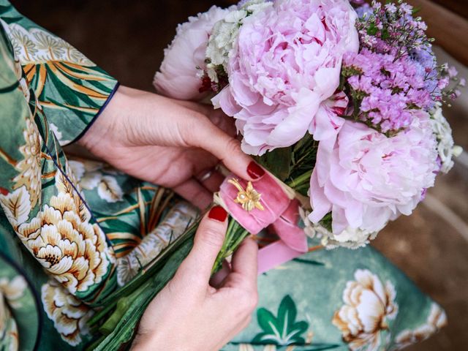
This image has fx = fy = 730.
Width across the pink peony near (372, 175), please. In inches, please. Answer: 4.3 inches
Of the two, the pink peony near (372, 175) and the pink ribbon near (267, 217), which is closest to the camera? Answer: The pink peony
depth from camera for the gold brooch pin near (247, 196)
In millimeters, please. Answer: 609 millimeters
